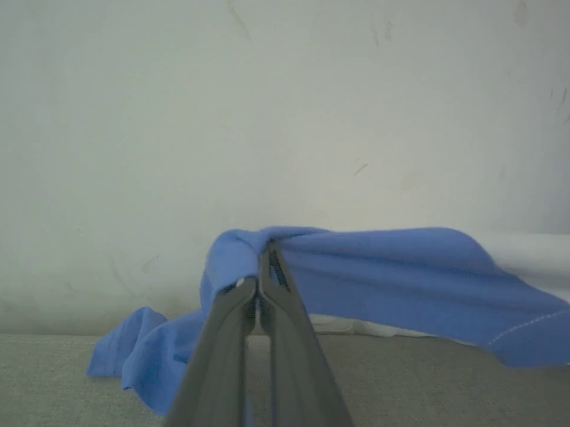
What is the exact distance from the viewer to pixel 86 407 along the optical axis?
0.668ft

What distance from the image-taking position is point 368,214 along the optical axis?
0.302m

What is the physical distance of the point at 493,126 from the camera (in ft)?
0.895

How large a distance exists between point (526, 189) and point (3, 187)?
52.1 cm

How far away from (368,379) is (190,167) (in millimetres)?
245

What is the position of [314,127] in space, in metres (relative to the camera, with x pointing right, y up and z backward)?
(0.026, 0.078, -0.266)

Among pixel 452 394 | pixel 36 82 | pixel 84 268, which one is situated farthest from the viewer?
pixel 84 268

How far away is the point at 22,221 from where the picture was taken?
0.303 metres

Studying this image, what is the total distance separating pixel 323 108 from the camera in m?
0.263

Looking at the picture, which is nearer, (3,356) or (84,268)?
(3,356)

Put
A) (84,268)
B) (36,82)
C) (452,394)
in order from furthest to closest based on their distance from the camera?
(84,268) > (452,394) > (36,82)

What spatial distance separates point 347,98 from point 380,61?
0.134ft

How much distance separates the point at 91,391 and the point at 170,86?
0.823ft

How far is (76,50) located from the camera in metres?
0.217

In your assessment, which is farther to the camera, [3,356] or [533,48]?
[533,48]

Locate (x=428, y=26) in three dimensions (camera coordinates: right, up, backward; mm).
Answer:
(126, 164, -254)

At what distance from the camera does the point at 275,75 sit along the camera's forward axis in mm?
253

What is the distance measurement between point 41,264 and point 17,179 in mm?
137

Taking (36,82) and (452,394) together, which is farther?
(452,394)

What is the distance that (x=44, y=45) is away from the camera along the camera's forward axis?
0.689 feet

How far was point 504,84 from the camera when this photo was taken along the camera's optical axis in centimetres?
26.5

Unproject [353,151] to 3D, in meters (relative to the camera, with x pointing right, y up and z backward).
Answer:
(0.063, 0.058, -0.276)

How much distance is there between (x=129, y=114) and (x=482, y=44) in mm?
314
